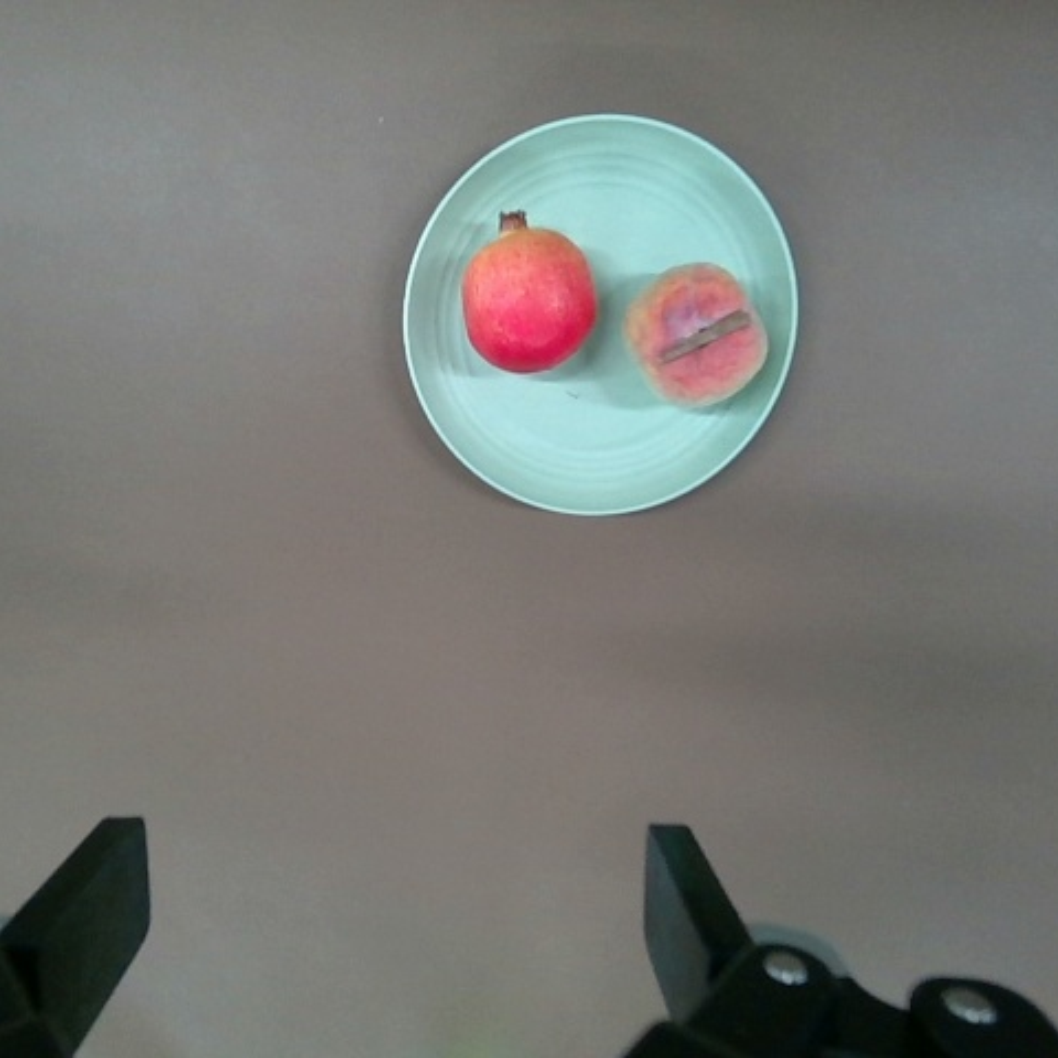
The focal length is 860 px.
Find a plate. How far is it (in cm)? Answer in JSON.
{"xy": [574, 439], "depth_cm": 53.0}
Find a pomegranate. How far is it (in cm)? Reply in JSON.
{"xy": [530, 292], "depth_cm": 44.9}
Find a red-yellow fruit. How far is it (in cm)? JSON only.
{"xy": [697, 336], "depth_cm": 45.4}
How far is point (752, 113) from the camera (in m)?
0.48
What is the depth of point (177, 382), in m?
0.55
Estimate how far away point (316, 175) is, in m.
0.51
